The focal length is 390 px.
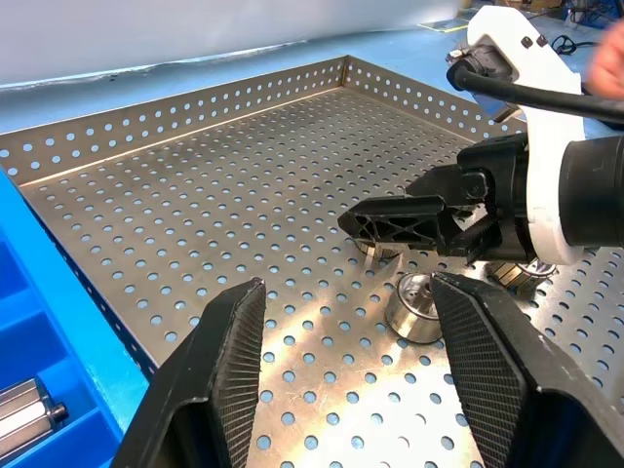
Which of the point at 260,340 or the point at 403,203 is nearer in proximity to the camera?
the point at 260,340

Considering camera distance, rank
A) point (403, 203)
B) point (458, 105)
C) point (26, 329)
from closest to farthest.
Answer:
point (26, 329) < point (403, 203) < point (458, 105)

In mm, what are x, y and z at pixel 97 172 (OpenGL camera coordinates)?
(-174, 53, -307)

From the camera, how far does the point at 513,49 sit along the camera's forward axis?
0.16m

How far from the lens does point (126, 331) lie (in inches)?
7.65

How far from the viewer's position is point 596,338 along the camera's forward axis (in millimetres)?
235

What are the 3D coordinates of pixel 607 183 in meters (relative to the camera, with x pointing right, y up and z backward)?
(0.107, 0.020, -0.138)

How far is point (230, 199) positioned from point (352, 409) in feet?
0.59

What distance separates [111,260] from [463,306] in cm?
22.2

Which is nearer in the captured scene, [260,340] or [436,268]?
[260,340]

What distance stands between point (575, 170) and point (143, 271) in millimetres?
229

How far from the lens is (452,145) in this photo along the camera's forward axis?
41.9 centimetres

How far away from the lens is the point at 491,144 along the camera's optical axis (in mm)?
168

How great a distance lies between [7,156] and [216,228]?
16.2 cm

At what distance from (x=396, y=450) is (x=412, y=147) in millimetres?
302

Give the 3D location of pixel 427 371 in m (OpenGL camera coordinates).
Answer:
(0.062, -0.072, -0.206)

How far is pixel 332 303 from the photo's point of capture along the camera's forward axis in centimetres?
23.3

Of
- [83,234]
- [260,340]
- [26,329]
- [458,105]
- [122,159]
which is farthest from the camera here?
[458,105]

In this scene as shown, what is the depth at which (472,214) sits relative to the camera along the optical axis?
7.67 inches

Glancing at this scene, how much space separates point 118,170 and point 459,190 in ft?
0.86

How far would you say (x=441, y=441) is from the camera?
183 mm

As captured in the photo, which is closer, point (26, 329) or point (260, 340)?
point (260, 340)

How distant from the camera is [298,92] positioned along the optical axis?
0.45m
